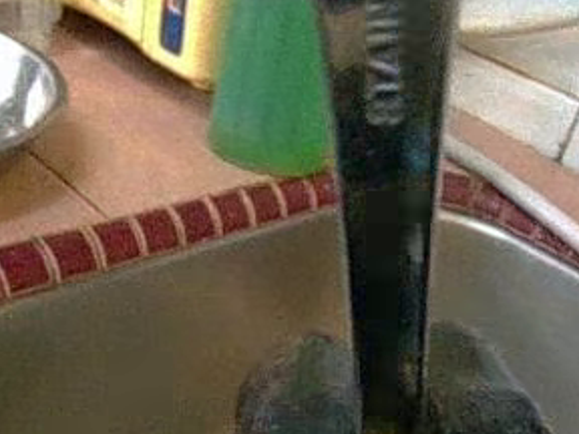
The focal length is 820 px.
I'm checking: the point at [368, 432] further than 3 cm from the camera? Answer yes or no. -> yes
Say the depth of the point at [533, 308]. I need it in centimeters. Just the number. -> 38.0
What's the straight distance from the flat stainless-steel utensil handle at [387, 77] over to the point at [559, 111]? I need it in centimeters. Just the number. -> 41.7
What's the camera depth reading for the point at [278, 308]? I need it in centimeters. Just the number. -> 38.3
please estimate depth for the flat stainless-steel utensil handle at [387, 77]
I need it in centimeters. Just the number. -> 5.9
